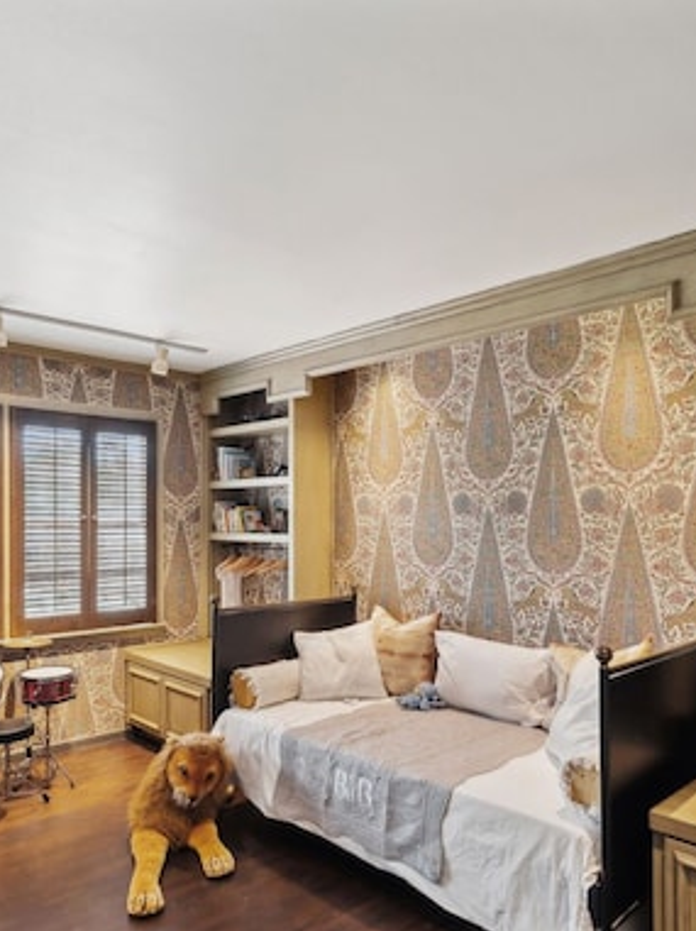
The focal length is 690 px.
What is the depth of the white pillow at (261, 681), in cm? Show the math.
Endpoints: (230, 692), (300, 678)
True span ≈ 36.0 cm
Span in the image = √((300 − 230)² + (692 − 678)²) = 71 px
Depth = focal length × true span ÷ span in the image = 690 × 36.0 ÷ 71 = 349.9 cm
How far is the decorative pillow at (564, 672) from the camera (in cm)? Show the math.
Endpoints: (588, 650), (555, 703)
True span ≈ 28.1 cm
Span in the image = √((588 − 555)² + (703 − 650)²) = 62 px
Depth = focal length × true span ÷ span in the image = 690 × 28.1 ÷ 62 = 312.7 cm
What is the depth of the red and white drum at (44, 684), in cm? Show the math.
Endpoints: (20, 686), (76, 686)
True span ≈ 30.0 cm
Span in the image = 76 − 20 = 56 px
Depth = focal length × true span ÷ span in the image = 690 × 30.0 ÷ 56 = 369.6 cm
